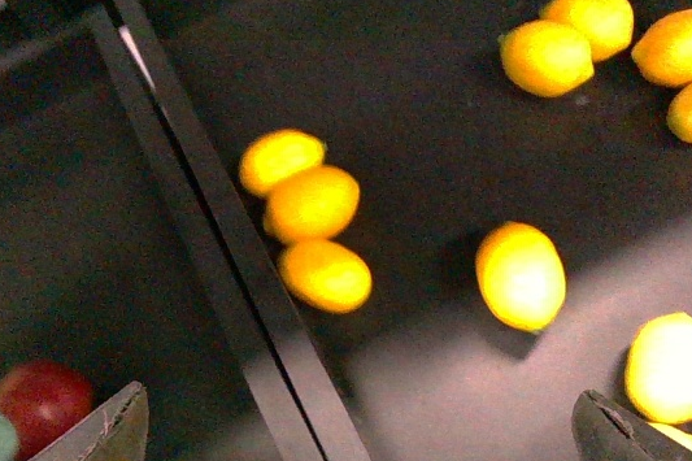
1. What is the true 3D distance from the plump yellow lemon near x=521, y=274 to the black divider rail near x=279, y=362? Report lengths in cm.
It comes to 19 centimeters.
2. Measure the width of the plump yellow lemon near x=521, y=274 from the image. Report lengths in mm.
It's about 66 millimeters across.
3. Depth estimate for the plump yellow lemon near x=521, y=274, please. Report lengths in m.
0.39 meters, roughly.
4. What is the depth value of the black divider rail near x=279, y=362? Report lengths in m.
It's roughly 0.39 meters from the lens.
